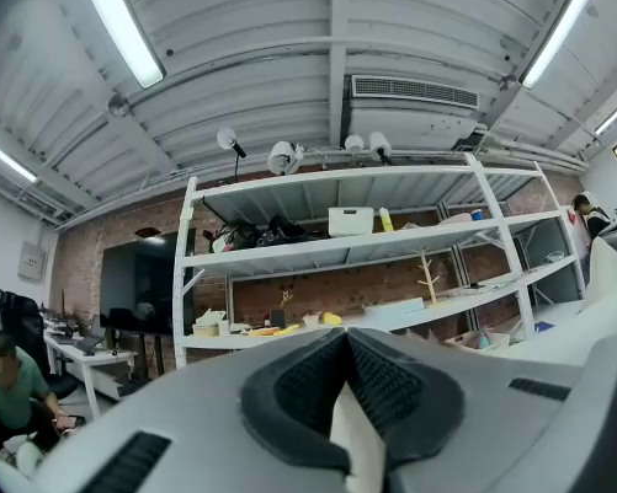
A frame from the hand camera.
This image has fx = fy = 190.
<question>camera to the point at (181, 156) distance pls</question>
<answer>6 ft</answer>
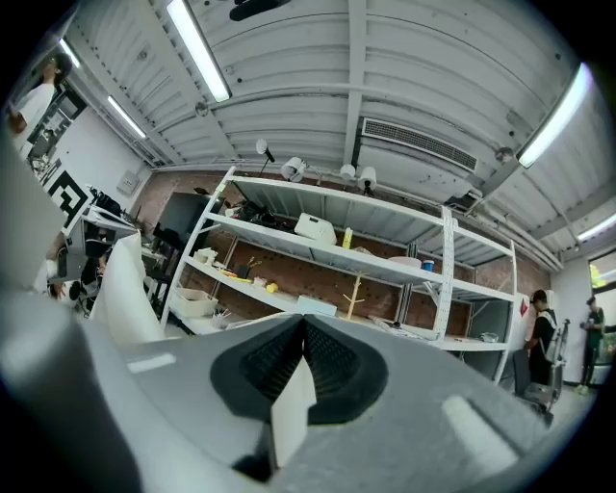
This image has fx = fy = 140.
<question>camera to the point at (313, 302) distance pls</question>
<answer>3 ft</answer>
